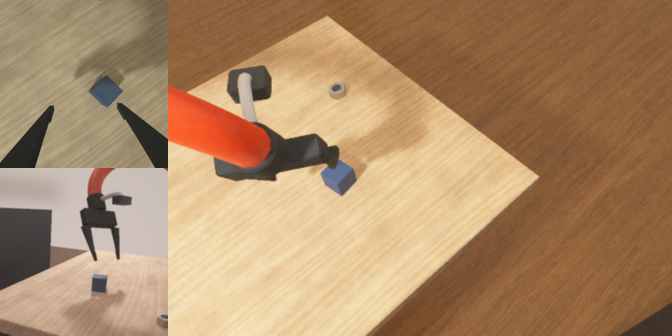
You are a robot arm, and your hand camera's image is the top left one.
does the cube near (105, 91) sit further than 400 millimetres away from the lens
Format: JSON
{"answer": false}
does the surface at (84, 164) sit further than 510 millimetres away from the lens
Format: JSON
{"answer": false}
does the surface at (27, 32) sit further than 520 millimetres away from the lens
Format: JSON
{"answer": false}
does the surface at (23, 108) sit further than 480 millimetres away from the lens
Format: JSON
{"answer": false}
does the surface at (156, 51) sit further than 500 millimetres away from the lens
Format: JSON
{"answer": false}
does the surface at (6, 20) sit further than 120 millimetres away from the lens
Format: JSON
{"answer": true}
